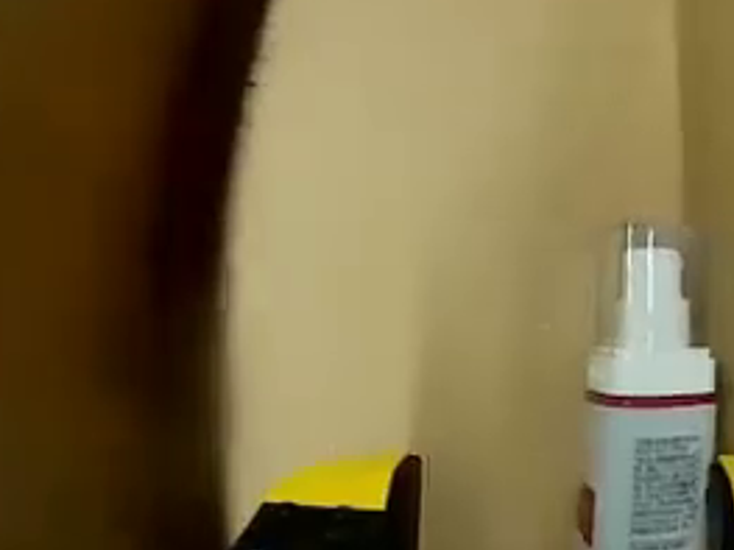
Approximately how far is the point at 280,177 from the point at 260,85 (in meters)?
0.028

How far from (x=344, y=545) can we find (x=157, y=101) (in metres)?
0.118

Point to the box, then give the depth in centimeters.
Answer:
(65, 160), 11.8 centimeters

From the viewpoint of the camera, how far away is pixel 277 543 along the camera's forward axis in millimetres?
85

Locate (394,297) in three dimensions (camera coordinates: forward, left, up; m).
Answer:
(0.153, -0.007, -0.006)

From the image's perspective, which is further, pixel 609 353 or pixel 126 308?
pixel 126 308

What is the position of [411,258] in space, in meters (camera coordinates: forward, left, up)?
(0.153, -0.012, 0.004)

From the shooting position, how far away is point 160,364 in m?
0.157

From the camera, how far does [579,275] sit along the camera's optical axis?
5.78 inches

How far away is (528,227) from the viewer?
0.149 metres

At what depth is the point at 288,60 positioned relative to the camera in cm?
16.2

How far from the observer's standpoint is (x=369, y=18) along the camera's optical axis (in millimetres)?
159

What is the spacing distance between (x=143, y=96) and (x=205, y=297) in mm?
55

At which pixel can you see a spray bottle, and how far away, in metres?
(643,481), 0.109 metres

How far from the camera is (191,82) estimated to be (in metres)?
0.160

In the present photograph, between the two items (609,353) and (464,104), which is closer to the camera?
(609,353)

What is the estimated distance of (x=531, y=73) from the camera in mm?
151

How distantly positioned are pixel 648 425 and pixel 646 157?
77 mm

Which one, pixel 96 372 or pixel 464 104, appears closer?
pixel 96 372
